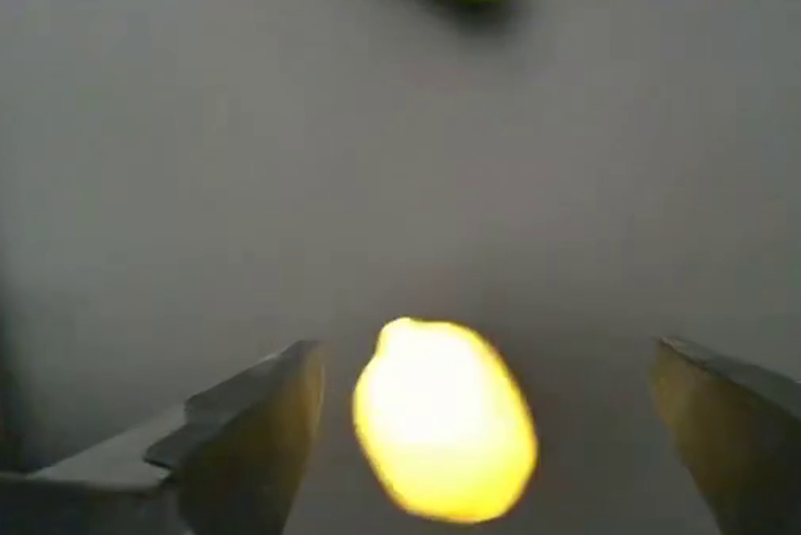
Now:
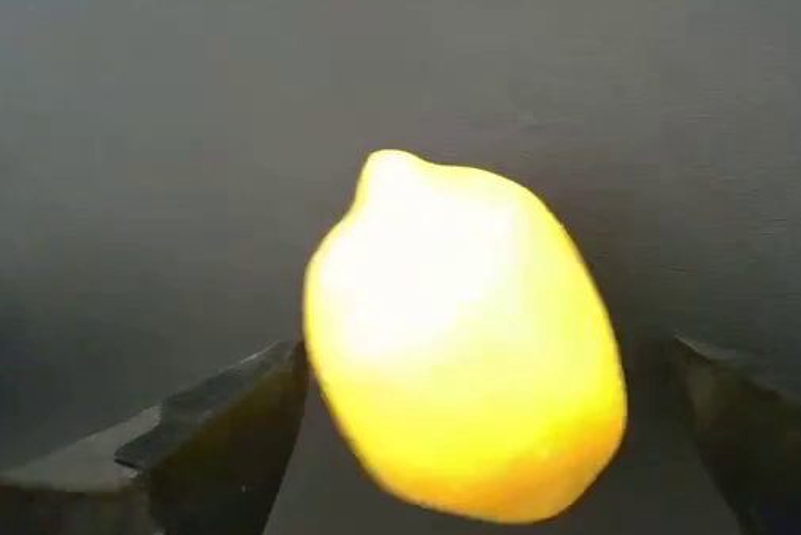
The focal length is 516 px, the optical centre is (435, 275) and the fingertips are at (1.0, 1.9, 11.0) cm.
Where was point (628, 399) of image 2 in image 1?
[540, 448]
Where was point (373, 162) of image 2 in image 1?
[389, 327]
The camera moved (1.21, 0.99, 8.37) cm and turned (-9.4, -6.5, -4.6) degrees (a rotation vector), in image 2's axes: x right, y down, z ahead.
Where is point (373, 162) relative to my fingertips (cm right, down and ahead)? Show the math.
Same point in image 1: (389, 327)
Lens distortion: small
With the camera's turn undone = (389, 327) rotated by (9.4, 6.5, 4.6) degrees = (447, 241)
Parallax in y = 241 - 162 = 79 px
Pixels from centre = 241 - 275 = -34 px
Depth = (focal length * move down - pixels from centre * move ahead) / parallax = (516 * 0.99 - (-34) * 8.37) / 79 = (510.84 - (-284.58)) / 79 = 795.42 / 79 = 10.1 cm
Right of the camera = (x - centre x) * depth / focal length = (373 - 435) * 10.1 / 516 = -1.2 cm
Down from the camera = (y - centre y) * depth / focal length = (162 - 275) * 10.1 / 516 = -2.2 cm
From the fingertips = (right, down, depth) - fingertips = (-1.2, -2.2, 10.1) - (1.0, 1.9, 11.0) = (-2.2, -4.1, -0.9) cm
Between the fingers? no
